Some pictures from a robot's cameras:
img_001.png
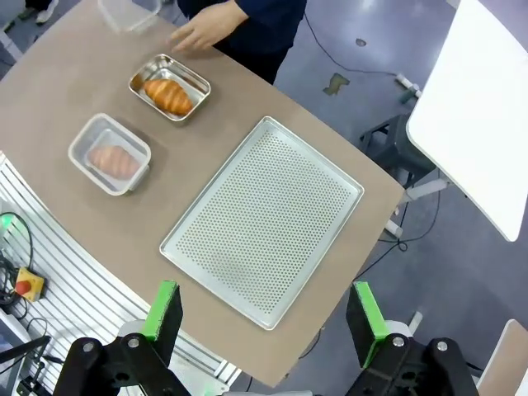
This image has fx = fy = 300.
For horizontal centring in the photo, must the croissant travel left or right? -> right
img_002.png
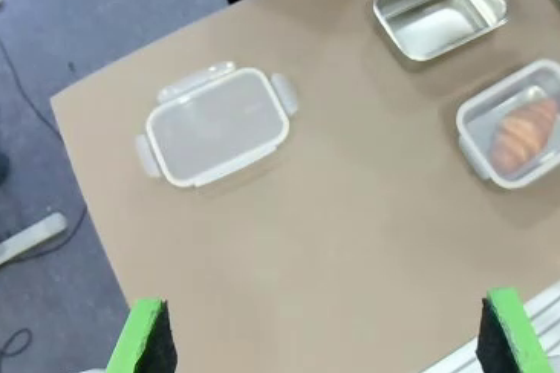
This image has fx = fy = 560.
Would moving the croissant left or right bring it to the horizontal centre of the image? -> left
